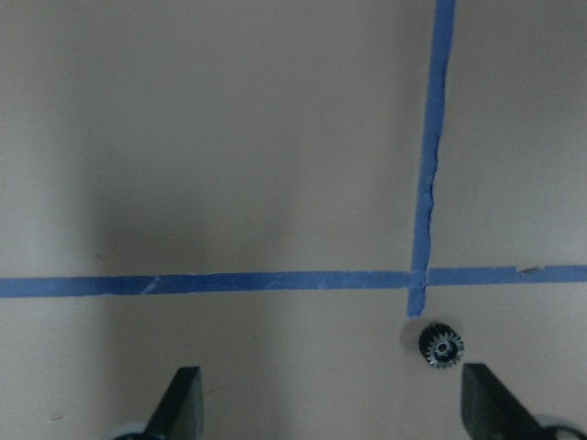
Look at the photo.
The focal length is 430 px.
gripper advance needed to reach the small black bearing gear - 0.070 m.
